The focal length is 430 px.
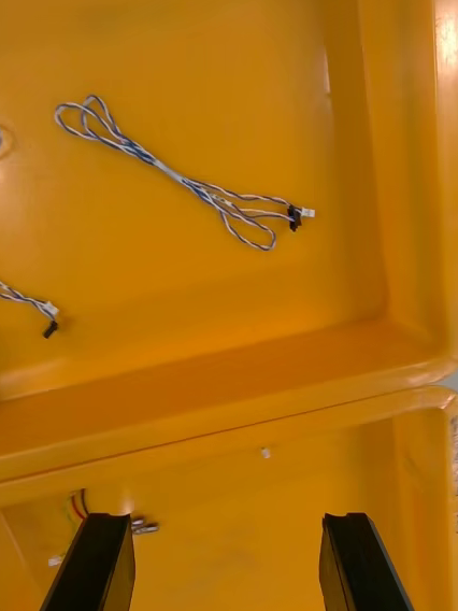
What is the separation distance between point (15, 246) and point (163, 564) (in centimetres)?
26.6

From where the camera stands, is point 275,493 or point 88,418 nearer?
point 88,418

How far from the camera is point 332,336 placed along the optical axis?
0.923ft

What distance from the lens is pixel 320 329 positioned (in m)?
0.291

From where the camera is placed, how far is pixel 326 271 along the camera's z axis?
28.0 cm

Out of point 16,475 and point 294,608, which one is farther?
point 294,608

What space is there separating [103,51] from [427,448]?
0.307 meters

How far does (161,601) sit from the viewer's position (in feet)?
1.123

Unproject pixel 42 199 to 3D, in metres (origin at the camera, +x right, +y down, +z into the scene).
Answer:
(-0.111, -0.063, 0.253)

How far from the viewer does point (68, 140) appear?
0.245m

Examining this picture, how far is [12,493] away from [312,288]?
217mm

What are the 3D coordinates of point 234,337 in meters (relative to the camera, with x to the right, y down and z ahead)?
(0.004, 0.022, 0.287)

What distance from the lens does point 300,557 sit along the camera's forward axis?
343 mm

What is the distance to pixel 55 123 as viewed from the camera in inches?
9.53

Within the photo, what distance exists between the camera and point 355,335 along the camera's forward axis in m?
0.277

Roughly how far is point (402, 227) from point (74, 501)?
296 millimetres

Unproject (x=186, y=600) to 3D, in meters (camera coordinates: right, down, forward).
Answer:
(-0.036, 0.248, 0.344)

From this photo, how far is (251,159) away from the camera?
0.842 feet

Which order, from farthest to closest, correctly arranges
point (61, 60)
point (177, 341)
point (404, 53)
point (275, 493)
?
1. point (275, 493)
2. point (177, 341)
3. point (61, 60)
4. point (404, 53)

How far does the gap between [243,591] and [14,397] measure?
24.6 centimetres

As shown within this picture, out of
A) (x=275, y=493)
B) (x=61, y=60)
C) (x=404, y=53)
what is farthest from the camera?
(x=275, y=493)

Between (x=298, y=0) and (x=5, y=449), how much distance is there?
0.296 m

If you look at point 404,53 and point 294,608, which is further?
point 294,608
